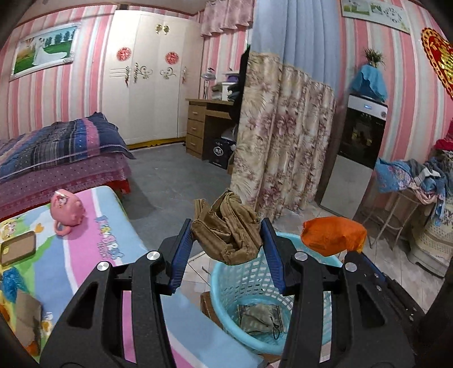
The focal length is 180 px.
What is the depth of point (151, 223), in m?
1.032
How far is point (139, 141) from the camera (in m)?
2.303
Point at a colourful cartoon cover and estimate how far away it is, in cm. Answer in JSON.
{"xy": [93, 255], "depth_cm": 23.3}
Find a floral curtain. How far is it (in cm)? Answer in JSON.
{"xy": [283, 156], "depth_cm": 87.5}
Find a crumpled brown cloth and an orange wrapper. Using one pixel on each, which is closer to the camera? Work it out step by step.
Crumpled brown cloth: pixel (229, 235), depth ≈ 10.3 cm
Orange wrapper: pixel (333, 236), depth ≈ 15.1 cm
Compare the depths: 10.3 < 15.1
Closer to the camera: crumpled brown cloth
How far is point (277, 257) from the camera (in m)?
0.076
